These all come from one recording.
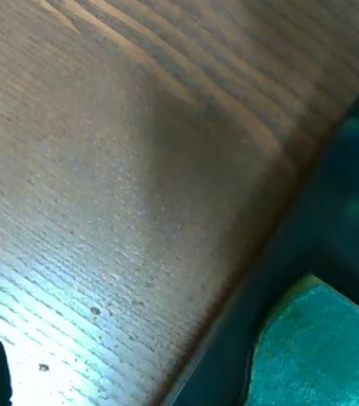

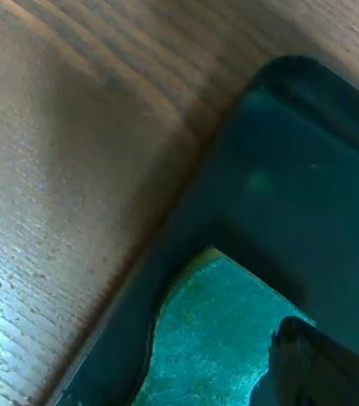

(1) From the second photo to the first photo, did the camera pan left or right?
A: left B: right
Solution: A
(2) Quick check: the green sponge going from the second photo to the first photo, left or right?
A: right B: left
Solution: A
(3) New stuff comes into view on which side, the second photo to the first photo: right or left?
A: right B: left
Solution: B
